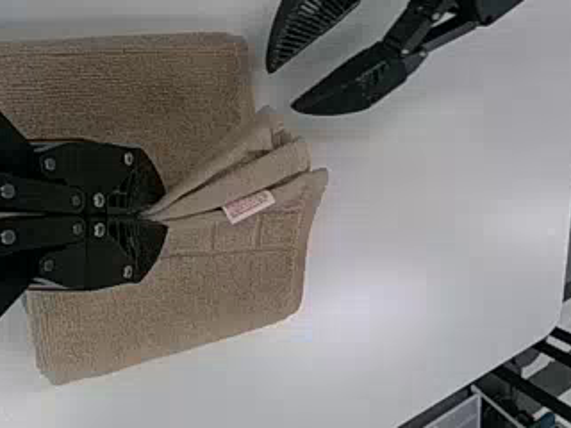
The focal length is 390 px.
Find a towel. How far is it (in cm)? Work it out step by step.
Pixel: (147, 91)
Opposite edges: (128, 38), (199, 344)
Span in pixels = sqrt((199 - 128)^2 + (344 - 38)^2) = 314 px
Actual span ≈ 21.9 cm
Distance = focal length * actual span / span in pixels = 390 * 21.9 / 314 = 27.2 cm
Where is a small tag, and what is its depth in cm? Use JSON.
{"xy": [241, 209], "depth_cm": 25.8}
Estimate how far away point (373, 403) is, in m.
0.44
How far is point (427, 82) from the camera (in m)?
0.37
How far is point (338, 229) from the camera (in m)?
0.36
